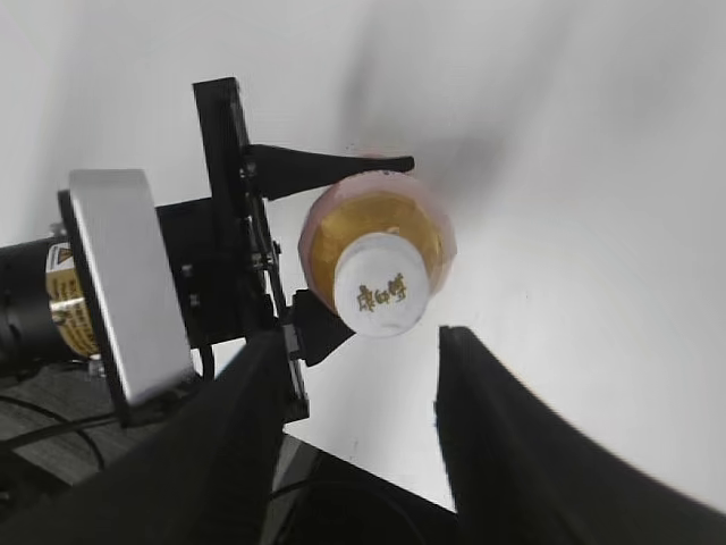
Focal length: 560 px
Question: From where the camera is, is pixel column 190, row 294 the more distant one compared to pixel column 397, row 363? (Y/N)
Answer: N

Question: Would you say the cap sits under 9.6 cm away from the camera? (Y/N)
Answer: N

